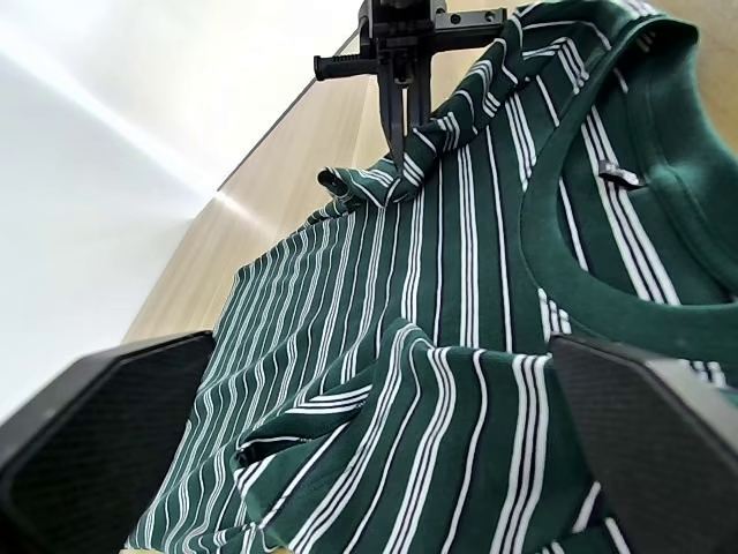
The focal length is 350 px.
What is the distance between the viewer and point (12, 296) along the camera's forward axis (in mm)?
613

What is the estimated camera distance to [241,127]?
84.2 cm

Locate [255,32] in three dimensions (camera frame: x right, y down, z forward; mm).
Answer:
(-236, -533, 696)

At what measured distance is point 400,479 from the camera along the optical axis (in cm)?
14.0

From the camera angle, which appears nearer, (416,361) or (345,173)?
(416,361)

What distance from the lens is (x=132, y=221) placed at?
803mm

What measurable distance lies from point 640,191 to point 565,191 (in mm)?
30

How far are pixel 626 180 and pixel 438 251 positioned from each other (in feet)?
0.297

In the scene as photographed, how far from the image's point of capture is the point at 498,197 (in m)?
0.190

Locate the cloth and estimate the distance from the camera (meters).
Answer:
(461, 300), 0.171 meters

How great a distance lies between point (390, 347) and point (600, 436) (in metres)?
0.116

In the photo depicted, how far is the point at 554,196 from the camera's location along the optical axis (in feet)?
0.529

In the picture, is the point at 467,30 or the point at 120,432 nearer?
the point at 120,432

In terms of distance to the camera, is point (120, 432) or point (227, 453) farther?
point (227, 453)

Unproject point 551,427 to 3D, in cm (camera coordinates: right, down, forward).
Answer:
(5.6, 4.0, 11.0)

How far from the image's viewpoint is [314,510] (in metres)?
0.144

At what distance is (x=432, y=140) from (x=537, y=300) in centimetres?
14.8

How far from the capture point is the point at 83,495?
5.2cm
